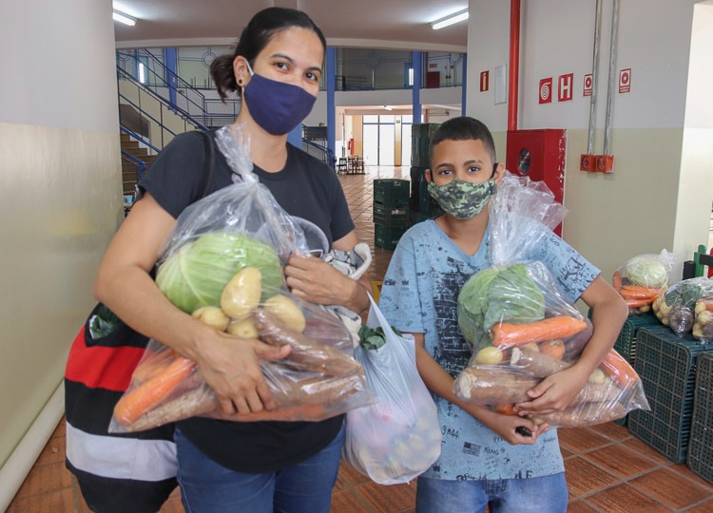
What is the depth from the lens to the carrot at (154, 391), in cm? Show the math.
Edges: (115, 418), (193, 361)
True span across the view ~ 15.5 cm
Span in pixels = sqrt((193 - 115)**2 + (418 - 361)**2) = 97 px
Focal length ~ 570 px
Distance = focal length * true span / span in pixels = 570 * 15.5 / 97 = 91.1 cm
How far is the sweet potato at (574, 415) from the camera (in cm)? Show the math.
Edges: (532, 420), (627, 412)
True span across the view ~ 20.7 cm
Span in pixels = sqrt((627 - 532)**2 + (420 - 412)**2) = 95 px
Distance = focal length * true span / span in pixels = 570 * 20.7 / 95 = 124.2 cm
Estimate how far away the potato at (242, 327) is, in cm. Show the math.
Edges: (226, 330), (257, 330)
True span across the view ~ 4.9 cm
Span in pixels = 257 - 226 = 31 px
Distance = focal length * true span / span in pixels = 570 * 4.9 / 31 = 90.1 cm
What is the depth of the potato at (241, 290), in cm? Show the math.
Edges: (242, 268), (242, 319)
True span across the view ~ 8.1 cm
Span in pixels = 319 - 268 = 51 px
Distance = focal length * true span / span in pixels = 570 * 8.1 / 51 = 90.5 cm
